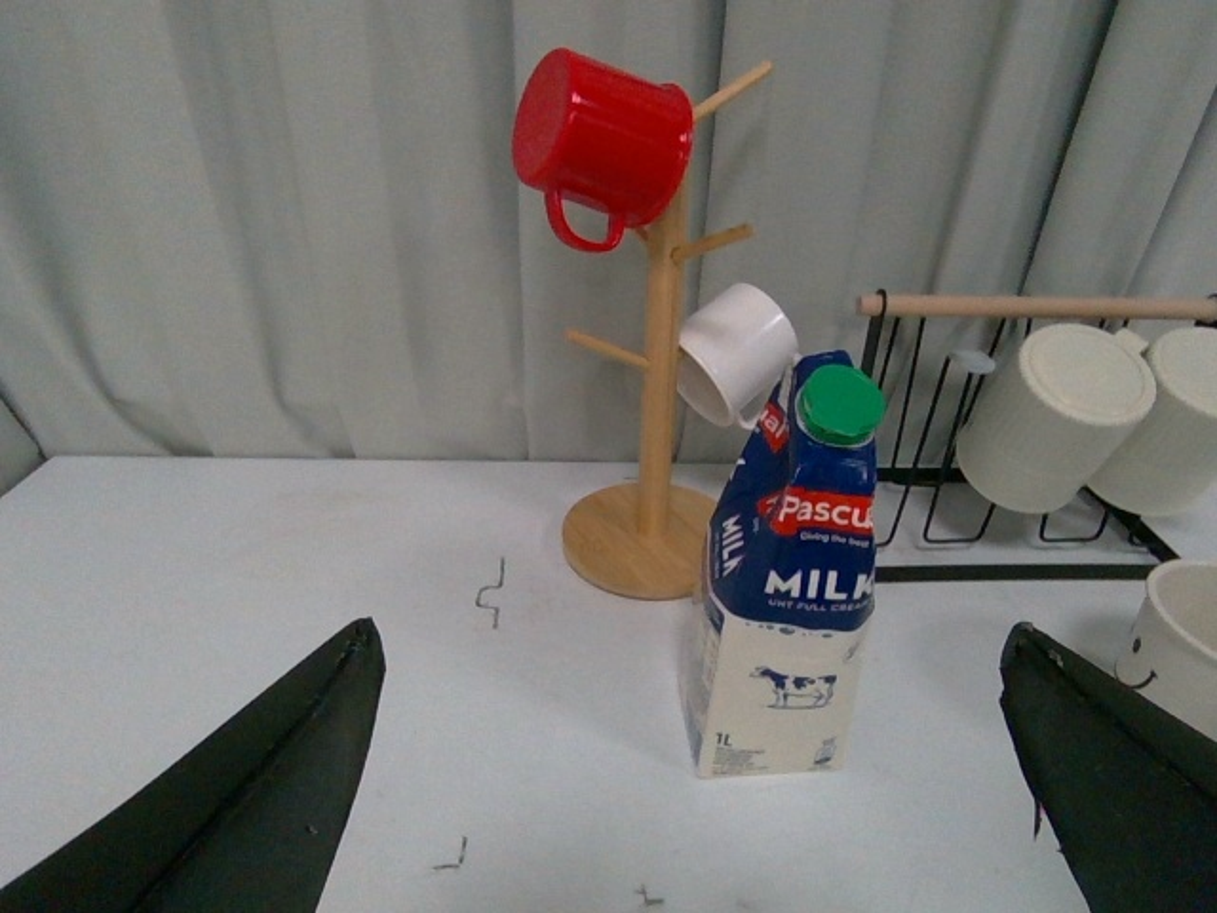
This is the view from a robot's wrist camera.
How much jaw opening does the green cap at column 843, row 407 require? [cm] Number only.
3.2
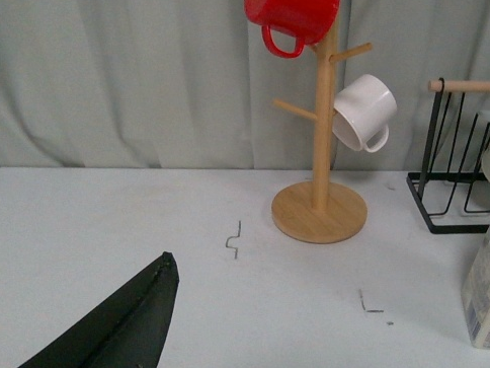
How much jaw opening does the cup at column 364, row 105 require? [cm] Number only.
8.4
